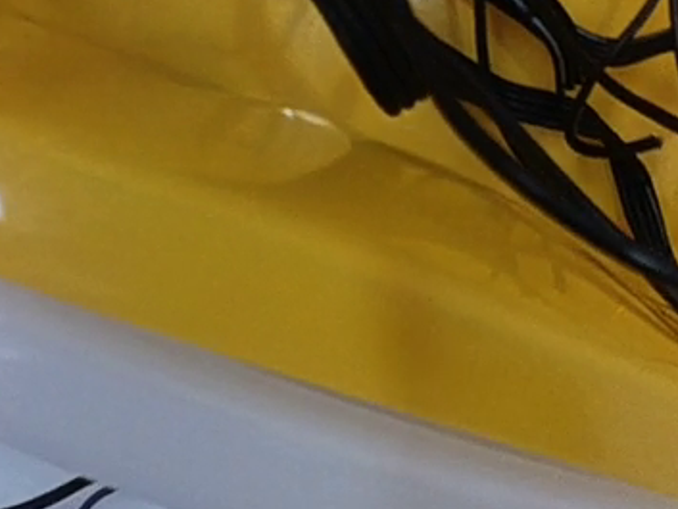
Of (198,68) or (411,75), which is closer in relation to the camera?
(411,75)

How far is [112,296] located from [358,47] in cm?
4.2

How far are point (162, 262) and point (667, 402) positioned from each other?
38 millimetres

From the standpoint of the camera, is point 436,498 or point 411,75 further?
point 411,75

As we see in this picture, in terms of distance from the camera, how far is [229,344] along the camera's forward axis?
0.131ft

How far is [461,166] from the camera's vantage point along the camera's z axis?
11.4 cm

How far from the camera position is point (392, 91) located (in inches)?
2.76

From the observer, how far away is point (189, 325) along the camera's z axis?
0.128ft

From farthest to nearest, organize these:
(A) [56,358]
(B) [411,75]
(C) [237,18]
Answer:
(C) [237,18], (B) [411,75], (A) [56,358]

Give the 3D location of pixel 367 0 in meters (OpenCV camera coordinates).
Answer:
(0.003, -0.026, 0.064)

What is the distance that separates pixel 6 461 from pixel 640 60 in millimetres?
148

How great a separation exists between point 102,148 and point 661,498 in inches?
1.99

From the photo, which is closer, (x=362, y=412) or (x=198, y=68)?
(x=362, y=412)

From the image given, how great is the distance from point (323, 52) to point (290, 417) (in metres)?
0.08

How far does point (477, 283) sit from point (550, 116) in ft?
0.25

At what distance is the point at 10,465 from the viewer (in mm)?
124

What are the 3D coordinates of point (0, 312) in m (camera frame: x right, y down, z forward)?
(-0.021, 0.004, 0.037)

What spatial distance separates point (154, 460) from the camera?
4.1 centimetres

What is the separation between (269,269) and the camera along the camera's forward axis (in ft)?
0.13

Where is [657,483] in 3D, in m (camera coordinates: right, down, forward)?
(0.026, 0.019, 0.048)

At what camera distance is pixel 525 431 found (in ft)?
0.15

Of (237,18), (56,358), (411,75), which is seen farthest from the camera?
(237,18)

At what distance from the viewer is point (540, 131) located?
0.11 meters
